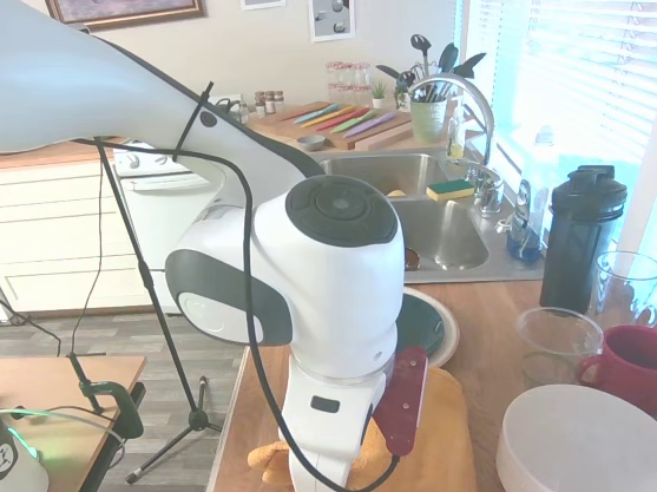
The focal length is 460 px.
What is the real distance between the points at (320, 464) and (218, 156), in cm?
26.6
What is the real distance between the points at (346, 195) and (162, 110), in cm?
18.3
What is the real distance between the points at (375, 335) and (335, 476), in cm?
11.9
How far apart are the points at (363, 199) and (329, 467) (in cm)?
20.5
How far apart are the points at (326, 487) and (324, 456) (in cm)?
2.9
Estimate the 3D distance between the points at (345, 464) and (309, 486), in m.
0.042
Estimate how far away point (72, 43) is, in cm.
32.2
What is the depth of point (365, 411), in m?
0.343
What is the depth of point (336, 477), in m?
0.350
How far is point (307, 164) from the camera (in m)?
0.389
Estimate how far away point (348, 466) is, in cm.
35.1
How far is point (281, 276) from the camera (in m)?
0.297
